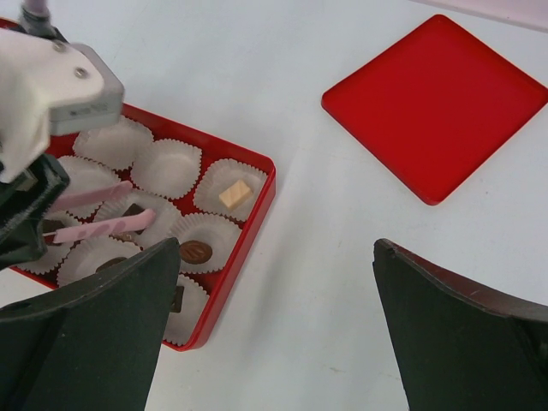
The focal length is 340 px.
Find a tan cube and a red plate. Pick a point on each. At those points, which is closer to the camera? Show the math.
Tan cube: pixel (233, 197), depth ≈ 37.5 cm
Red plate: pixel (438, 102), depth ≈ 44.1 cm
Comparison: 37.5 < 44.1
Closer: tan cube
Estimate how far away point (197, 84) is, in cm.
45.5
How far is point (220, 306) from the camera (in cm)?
33.3
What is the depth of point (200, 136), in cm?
36.8
